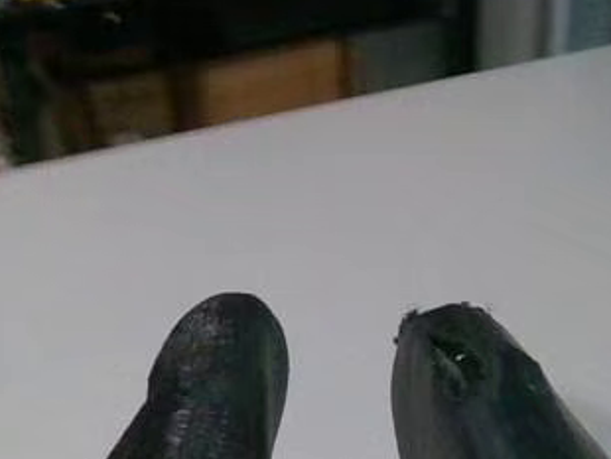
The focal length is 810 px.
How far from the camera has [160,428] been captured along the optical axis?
6.9 centimetres

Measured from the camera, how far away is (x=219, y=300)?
95 mm

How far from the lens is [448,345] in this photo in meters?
0.085

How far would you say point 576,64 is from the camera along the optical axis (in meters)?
0.932
